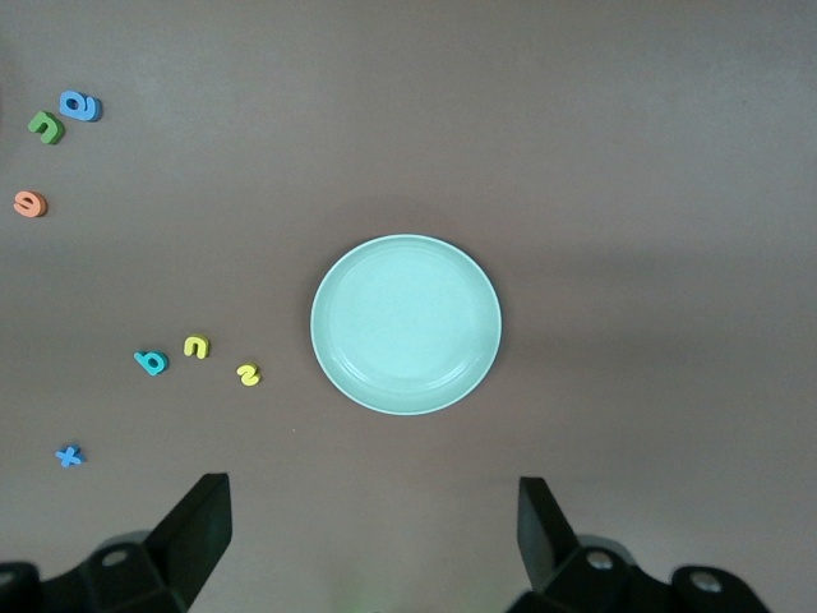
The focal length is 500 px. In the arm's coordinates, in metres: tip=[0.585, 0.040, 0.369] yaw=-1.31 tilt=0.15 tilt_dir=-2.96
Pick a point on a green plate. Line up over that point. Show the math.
Green plate: at (405, 323)
Where the gripper would land: (401, 273)
Error right in the image ~ 0.003 m
Error up in the image ~ -0.057 m
Image right, in the arm's axes = (cos(yaw), sin(yaw)) = (cos(-1.31), sin(-1.31)) = (0.258, -0.966)
Image up, in the arm's axes = (-sin(yaw), cos(yaw)) = (0.966, 0.258)
Move = error right * image right + error up * image up = 0.003 * (0.258, -0.966) + (-0.057) * (0.966, 0.258) = (-0.054, -0.018) m
Target = tip + move = (0.585, 0.040) + (-0.054, -0.018) = (0.531, 0.022) m
Distance to move = sqrt((-0.054)**2 + (-0.018)**2) = 0.057 m
Lined up to begin with (within 0.02 m)? 0.057 >= 0.02, so no
